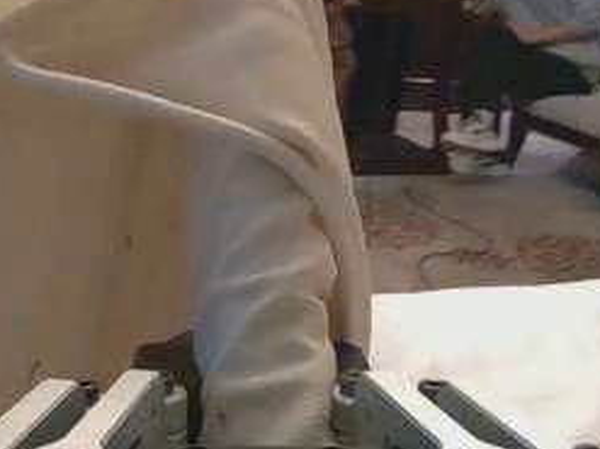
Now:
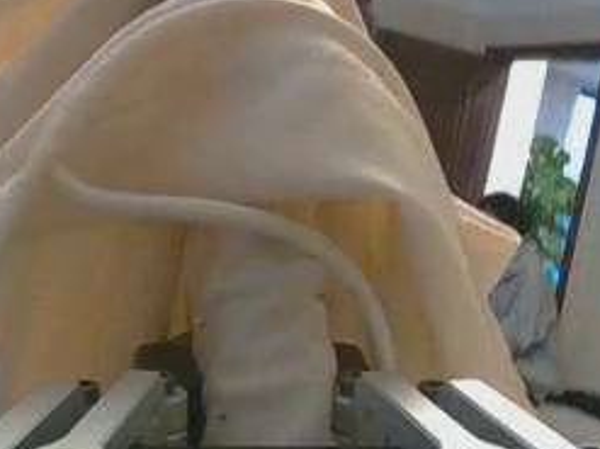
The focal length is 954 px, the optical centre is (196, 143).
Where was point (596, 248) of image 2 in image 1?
out of view
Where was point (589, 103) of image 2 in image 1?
out of view
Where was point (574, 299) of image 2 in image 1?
out of view
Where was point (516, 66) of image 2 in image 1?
out of view
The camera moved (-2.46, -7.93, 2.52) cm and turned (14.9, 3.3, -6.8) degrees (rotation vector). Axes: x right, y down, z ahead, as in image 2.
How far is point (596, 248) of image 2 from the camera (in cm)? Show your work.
Match in image 1: out of view, so can't triangulate
Depth by eye: about 449.8 cm
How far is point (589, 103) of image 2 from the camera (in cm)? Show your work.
Match in image 1: out of view, so can't triangulate
Depth by eye: about 478.6 cm
